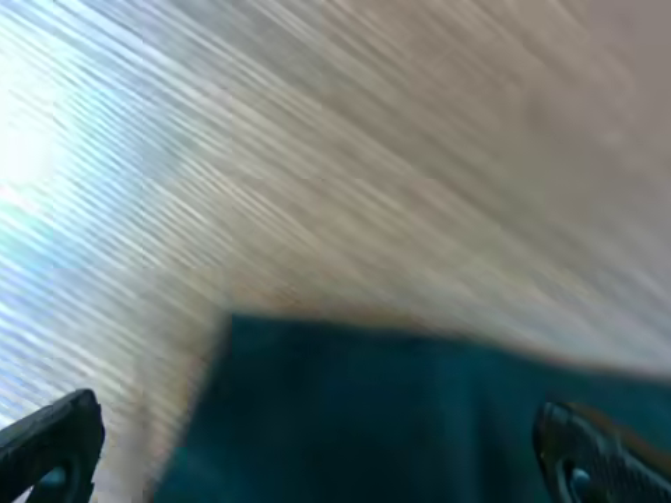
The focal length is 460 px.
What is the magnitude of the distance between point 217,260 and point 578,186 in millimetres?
144

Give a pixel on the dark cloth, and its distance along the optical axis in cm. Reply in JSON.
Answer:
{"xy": [435, 418], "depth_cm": 15.6}

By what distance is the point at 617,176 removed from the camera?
0.191 meters

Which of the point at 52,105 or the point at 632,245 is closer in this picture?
the point at 52,105

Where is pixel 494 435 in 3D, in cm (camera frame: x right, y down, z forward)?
(5.7, 6.6, 16.4)

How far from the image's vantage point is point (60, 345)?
118 mm

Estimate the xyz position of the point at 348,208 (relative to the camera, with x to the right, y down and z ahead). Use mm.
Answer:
(4, -14, 149)

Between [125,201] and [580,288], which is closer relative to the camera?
[125,201]

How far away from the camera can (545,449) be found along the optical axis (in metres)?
0.093

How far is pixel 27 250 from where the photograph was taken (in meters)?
0.117

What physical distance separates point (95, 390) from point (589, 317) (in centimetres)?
17.6

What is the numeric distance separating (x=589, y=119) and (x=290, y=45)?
0.126 m

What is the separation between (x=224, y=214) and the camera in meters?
0.135

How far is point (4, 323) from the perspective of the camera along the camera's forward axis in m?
0.114

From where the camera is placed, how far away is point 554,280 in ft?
0.578

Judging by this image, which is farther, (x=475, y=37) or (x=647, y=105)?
(x=647, y=105)

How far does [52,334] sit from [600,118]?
8.37 inches

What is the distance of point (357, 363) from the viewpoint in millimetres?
147
